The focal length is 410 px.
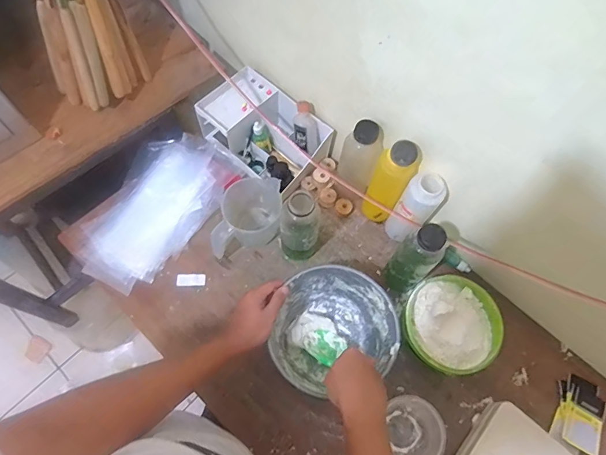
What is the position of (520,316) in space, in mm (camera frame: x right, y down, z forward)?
(400, 163, 747)

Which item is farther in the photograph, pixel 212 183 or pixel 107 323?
pixel 107 323

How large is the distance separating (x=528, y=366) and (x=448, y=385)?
14.8 cm

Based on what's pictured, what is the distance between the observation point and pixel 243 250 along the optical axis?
759 mm

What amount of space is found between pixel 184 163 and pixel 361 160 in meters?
0.35

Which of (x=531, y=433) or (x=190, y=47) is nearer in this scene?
(x=531, y=433)

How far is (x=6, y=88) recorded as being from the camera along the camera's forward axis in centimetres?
80.5

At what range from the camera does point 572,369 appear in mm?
698

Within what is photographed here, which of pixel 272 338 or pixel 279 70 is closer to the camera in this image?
pixel 272 338

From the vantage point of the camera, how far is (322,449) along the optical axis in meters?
0.63

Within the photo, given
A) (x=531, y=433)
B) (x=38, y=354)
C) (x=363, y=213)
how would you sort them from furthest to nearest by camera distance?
(x=38, y=354)
(x=363, y=213)
(x=531, y=433)

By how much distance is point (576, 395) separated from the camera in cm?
67.7

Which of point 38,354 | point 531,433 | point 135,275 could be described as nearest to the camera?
point 531,433

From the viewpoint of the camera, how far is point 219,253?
2.291 feet

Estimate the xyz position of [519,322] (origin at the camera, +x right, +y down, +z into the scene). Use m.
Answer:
(0.394, 0.172, 0.738)

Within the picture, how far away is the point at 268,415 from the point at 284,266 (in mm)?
250

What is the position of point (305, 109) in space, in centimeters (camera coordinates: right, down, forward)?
(0.4, -21.8, 75.4)

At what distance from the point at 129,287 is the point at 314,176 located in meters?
0.39

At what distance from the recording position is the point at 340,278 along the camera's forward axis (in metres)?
0.68

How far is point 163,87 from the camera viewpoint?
81.2 centimetres

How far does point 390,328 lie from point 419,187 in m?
0.22

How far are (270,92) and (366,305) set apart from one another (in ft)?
1.48

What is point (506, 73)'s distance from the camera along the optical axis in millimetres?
513
